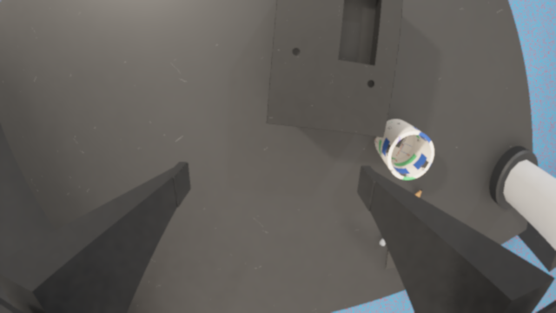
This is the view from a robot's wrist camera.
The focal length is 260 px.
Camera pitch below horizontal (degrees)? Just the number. 68
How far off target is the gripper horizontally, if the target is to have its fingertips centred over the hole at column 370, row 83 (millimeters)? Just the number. 86
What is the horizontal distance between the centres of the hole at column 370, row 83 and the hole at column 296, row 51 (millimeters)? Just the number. 61
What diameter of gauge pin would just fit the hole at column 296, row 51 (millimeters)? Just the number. 6
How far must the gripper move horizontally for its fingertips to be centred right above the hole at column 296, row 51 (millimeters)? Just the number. 75
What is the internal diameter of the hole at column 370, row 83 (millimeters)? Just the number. 6
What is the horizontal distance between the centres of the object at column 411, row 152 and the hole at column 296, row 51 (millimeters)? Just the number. 137
